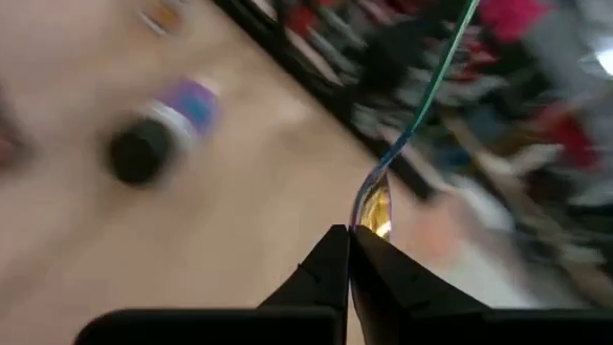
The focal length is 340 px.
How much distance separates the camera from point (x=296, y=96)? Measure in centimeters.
51.0
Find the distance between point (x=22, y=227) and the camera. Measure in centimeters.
18.0
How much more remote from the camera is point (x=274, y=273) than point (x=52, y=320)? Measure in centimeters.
11.2
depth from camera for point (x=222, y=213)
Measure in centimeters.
27.9
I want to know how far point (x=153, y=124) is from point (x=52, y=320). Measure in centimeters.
12.1
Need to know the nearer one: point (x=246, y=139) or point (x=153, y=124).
point (x=153, y=124)
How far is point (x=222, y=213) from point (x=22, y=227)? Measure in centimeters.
12.8
